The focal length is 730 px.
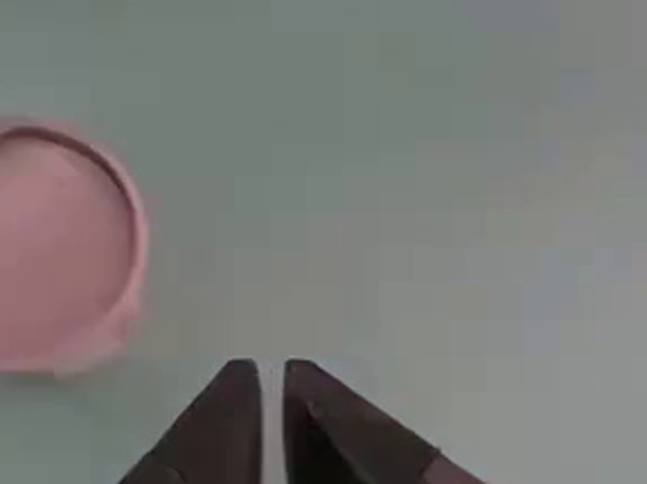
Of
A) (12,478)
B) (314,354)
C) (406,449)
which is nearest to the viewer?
(406,449)

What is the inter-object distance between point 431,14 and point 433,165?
57 millimetres

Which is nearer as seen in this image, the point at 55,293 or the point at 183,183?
the point at 55,293

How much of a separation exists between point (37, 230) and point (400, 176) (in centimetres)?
12.8

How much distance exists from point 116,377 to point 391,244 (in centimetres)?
10.0

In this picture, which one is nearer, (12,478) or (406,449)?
(406,449)

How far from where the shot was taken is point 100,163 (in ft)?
0.589

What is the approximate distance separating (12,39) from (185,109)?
0.209ft

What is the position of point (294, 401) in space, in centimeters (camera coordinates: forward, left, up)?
(9.3, 0.4, -2.0)

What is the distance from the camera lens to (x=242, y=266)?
0.778 ft

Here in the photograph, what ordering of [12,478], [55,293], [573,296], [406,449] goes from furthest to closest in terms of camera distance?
[573,296]
[12,478]
[55,293]
[406,449]

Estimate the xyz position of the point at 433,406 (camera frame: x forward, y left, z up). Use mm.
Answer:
(242, -34, -53)

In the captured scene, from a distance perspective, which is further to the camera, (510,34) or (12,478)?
(510,34)

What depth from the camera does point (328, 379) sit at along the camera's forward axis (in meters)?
0.099

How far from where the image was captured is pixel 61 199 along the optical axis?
0.177 m

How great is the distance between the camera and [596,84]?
11.04 inches

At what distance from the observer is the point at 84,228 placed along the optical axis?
6.96 inches

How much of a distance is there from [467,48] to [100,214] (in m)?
0.155

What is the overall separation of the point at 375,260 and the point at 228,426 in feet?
0.563

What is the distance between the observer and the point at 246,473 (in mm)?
69

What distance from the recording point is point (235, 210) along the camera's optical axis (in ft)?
0.790

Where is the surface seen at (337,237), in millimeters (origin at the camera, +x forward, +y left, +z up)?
(247, -4, 1)

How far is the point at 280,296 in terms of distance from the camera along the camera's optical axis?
23.8cm
